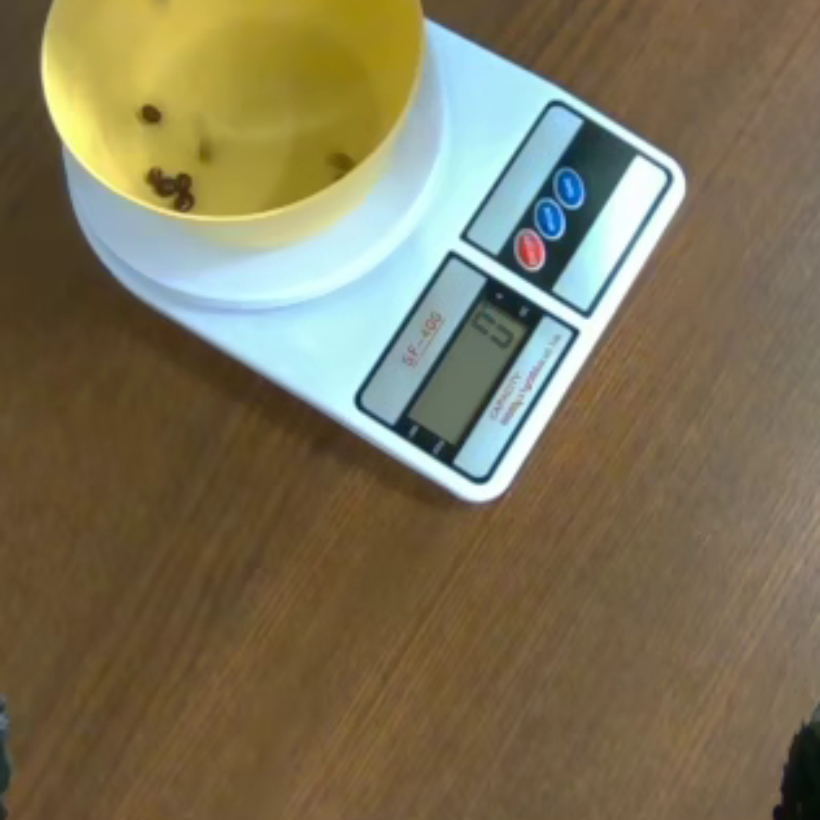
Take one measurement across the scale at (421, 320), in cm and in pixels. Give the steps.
True size ≈ 15.2 cm
Edge pixels: (257, 370), (461, 39)
Apparent size = √((461 - 257)² + (370 - 39)²) = 389 px
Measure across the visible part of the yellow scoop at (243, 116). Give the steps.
True size ≈ 11.1 cm
Edge pixels: (53, 116), (400, 116)
Apparent size = 400 - 53 = 347 px
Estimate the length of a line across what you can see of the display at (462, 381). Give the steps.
True size ≈ 5.1 cm
Edge pixels: (430, 431), (506, 314)
Apparent size = √((506 - 430)² + (431 - 314)²) = 140 px
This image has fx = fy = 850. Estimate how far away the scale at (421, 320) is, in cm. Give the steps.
Depth = focal length · true size / apparent size = 850 · 15.2 / 389 = 33.2 cm
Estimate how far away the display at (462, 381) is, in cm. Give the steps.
Depth = focal length · true size / apparent size = 850 · 5.1 / 140 = 31.0 cm
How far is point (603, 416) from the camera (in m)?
0.316
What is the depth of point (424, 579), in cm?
30.7
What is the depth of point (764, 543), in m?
0.304
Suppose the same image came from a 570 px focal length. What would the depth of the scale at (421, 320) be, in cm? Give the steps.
Depth = focal length · true size / apparent size = 570 · 15.2 / 389 = 22.3 cm
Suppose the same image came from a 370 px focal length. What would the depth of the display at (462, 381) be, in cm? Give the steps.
Depth = focal length · true size / apparent size = 370 · 5.1 / 140 = 13.5 cm
